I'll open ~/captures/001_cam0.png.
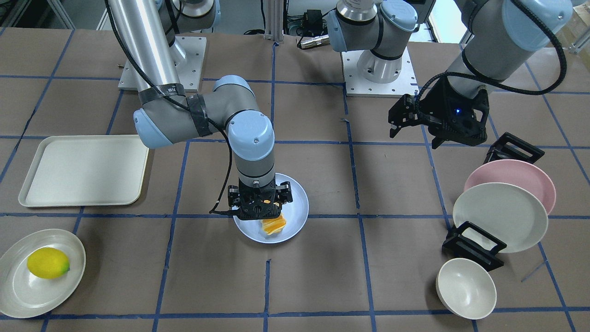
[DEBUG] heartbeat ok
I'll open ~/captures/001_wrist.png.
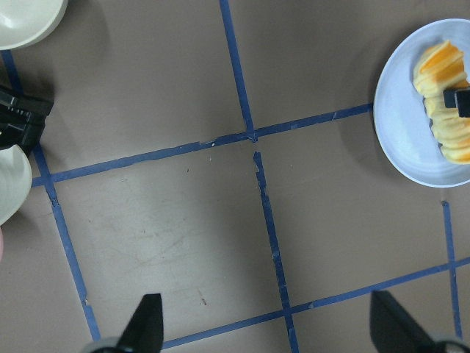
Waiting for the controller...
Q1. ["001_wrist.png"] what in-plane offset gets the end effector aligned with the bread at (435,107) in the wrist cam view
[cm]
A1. 22.6 centimeters right, then 11.4 centimeters up.

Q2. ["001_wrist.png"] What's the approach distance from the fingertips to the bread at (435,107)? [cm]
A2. 26.6 centimeters.

